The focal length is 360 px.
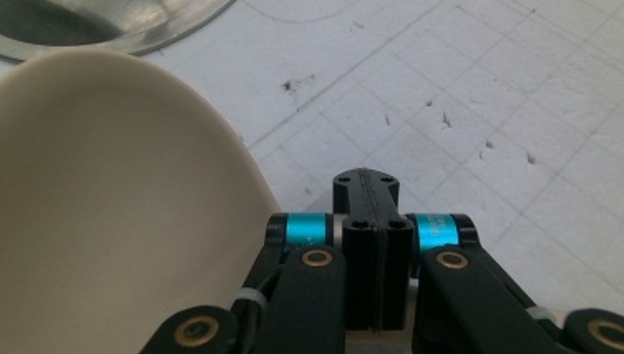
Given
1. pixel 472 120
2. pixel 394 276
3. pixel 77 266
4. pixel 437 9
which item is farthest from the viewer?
pixel 437 9

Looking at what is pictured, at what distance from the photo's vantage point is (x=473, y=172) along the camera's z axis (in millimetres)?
115

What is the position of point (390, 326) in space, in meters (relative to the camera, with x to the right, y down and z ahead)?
(0.017, 0.032, 0.075)

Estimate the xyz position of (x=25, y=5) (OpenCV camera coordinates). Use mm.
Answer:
(-117, -70, 152)

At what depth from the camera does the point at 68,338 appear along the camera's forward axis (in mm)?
87

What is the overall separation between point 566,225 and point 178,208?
0.375 ft

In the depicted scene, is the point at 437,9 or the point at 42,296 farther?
the point at 437,9

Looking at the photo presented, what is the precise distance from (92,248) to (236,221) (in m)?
0.038

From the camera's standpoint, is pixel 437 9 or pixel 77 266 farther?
pixel 437 9

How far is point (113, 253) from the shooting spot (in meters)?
0.096

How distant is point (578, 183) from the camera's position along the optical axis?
0.110 metres

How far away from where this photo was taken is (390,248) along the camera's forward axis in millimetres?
72

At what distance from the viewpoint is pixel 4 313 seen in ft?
0.282

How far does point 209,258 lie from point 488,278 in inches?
2.65

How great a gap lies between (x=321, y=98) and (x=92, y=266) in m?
0.088

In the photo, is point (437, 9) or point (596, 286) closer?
point (596, 286)

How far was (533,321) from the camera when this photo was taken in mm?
52

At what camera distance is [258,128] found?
127 millimetres

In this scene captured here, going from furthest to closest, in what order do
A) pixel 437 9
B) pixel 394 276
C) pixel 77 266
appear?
1. pixel 437 9
2. pixel 77 266
3. pixel 394 276

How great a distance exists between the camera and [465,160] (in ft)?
0.383

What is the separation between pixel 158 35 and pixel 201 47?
18 mm

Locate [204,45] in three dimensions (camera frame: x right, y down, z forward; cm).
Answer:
(-4.3, -5.3, 14.8)
